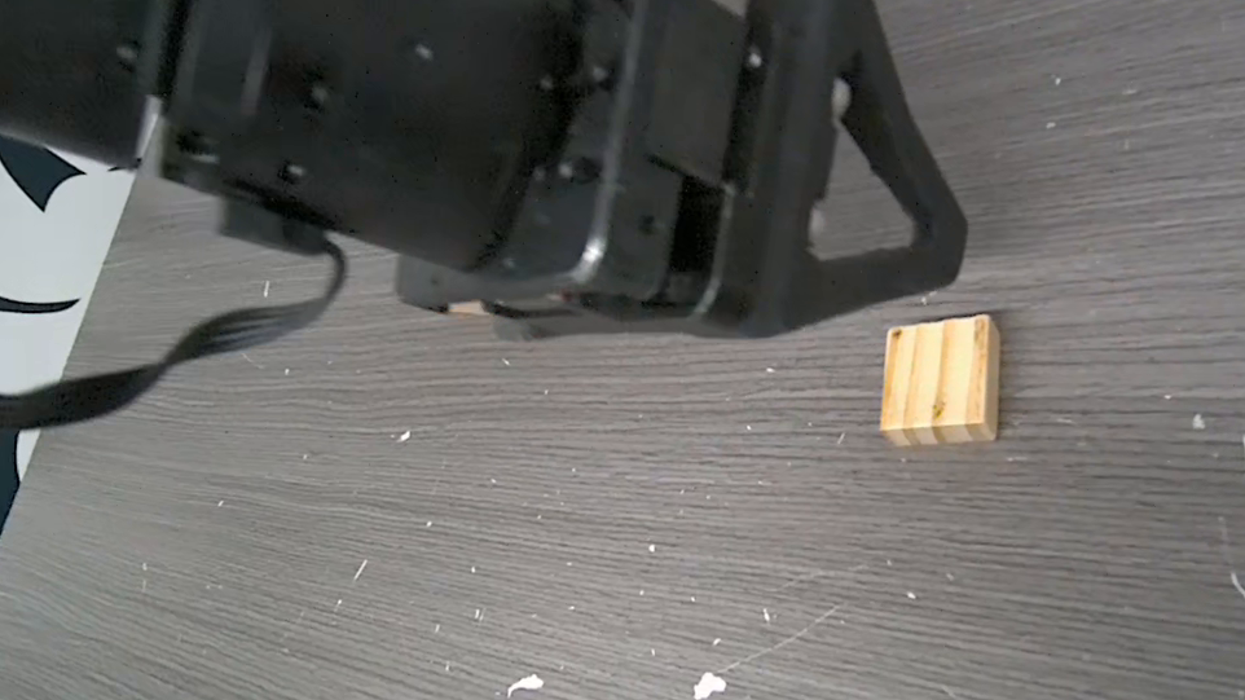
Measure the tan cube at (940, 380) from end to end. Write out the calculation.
Physical size ≈ 3.1 cm
Edges: (940, 321), (940, 443)
Size in pixels = 443 − 321 = 122 px
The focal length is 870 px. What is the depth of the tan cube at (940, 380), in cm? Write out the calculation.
Depth = focal length × physical size ÷ size in pixels = 870 × 3.1 ÷ 122 = 22.1 cm
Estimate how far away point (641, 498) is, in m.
0.30
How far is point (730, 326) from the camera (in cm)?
14.5
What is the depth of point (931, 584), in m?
0.24
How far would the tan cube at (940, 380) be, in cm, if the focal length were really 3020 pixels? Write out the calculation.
Depth = focal length × physical size ÷ size in pixels = 3020 × 3.1 ÷ 122 = 76.7 cm
